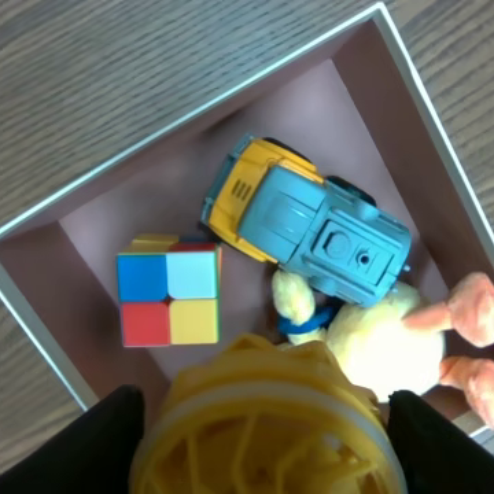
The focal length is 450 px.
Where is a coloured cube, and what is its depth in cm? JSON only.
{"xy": [166, 266], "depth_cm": 22.1}
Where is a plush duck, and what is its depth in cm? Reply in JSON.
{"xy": [383, 338], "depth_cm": 22.0}
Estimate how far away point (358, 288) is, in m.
0.213
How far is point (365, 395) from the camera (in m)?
0.088
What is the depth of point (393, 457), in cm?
7.9
